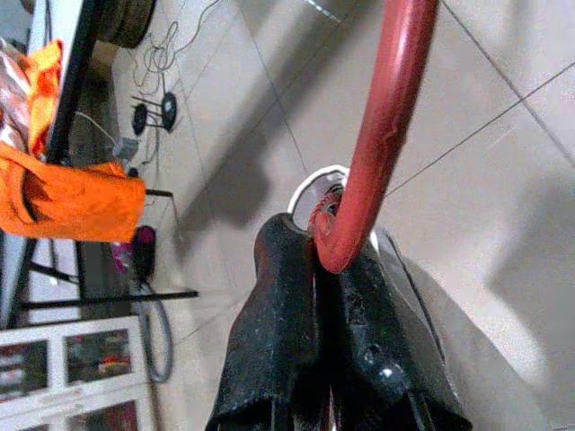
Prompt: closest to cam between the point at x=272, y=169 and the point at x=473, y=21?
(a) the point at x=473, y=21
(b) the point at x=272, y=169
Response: (a)

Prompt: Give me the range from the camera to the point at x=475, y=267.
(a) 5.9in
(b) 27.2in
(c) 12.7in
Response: (b)

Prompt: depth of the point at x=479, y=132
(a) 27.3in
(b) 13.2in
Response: (a)

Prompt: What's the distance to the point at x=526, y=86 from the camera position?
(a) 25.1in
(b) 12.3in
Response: (a)

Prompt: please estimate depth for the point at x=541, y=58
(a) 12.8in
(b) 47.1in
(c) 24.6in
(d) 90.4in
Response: (c)

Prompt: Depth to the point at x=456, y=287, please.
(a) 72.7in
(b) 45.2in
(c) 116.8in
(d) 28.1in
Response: (d)

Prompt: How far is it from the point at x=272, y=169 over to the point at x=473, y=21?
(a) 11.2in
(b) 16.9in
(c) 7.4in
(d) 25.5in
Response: (d)

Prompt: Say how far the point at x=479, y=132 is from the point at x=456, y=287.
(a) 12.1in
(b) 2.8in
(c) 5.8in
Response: (a)

